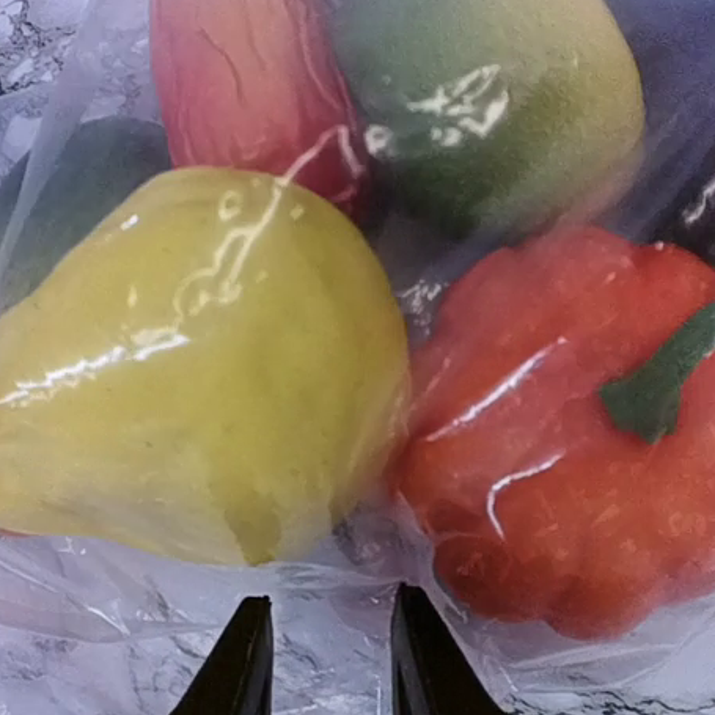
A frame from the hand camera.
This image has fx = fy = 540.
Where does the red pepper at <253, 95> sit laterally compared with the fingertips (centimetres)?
left: 1.7

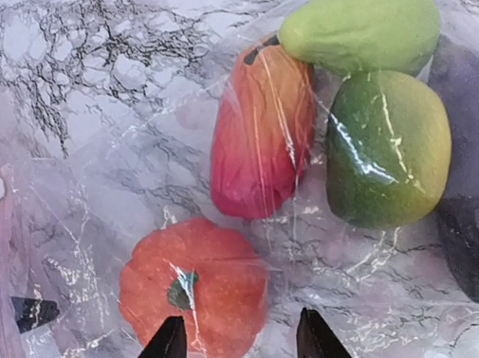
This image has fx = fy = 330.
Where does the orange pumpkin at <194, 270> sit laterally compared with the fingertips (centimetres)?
left: 2.0

